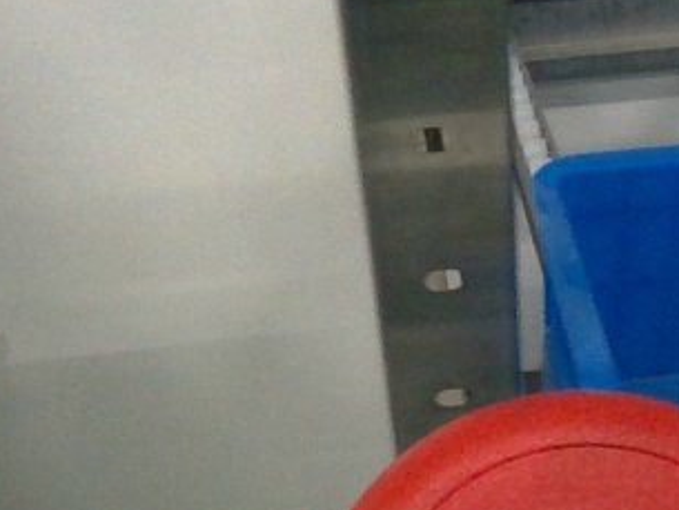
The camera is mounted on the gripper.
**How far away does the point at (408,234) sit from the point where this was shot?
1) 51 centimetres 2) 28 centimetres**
2)

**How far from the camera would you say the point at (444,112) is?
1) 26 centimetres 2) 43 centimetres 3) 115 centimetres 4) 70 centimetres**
1)

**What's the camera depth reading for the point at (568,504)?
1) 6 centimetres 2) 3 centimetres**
1)

